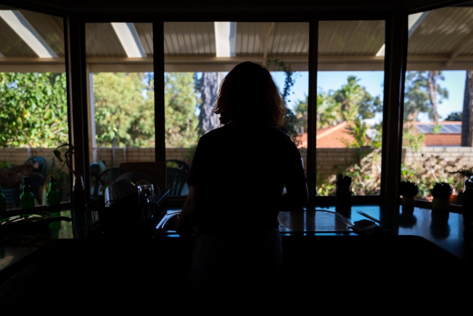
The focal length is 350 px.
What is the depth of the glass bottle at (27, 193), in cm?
207.0
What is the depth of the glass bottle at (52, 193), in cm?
219.1
